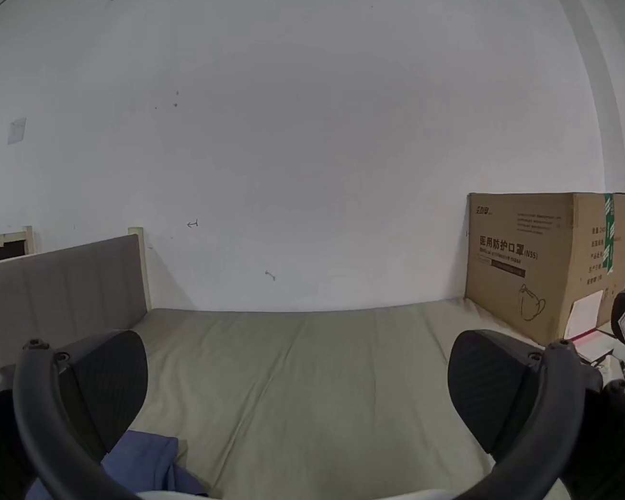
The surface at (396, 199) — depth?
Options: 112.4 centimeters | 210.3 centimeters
112.4 centimeters

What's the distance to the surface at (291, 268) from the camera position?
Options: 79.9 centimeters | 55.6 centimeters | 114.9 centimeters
114.9 centimeters

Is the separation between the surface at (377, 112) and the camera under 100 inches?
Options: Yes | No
Yes

